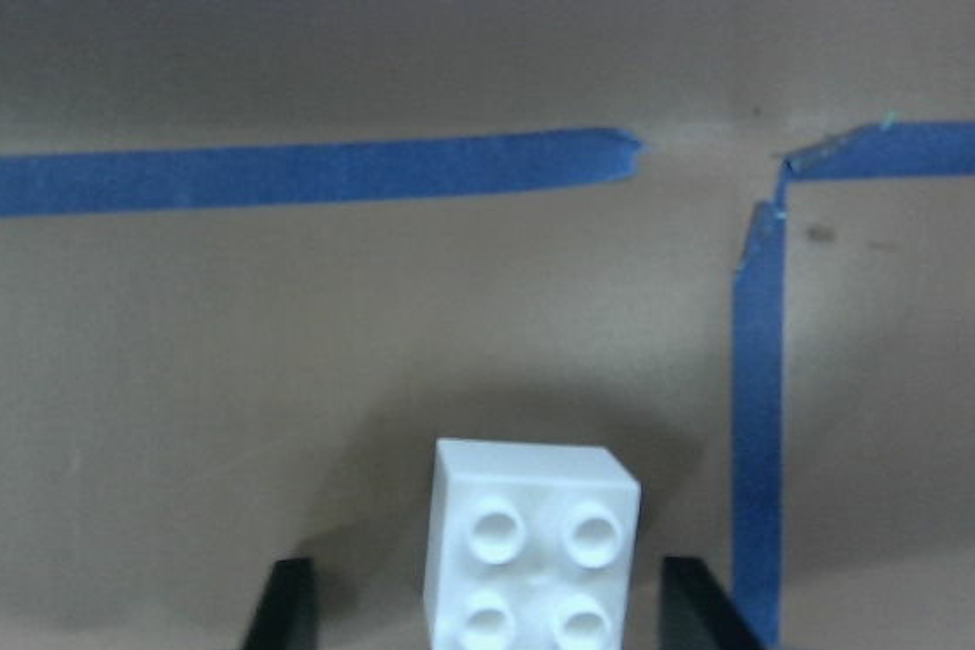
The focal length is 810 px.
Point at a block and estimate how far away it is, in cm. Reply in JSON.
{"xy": [534, 522], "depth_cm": 14.0}
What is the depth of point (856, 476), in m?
0.165
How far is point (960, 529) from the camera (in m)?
0.169
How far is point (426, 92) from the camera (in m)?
0.146
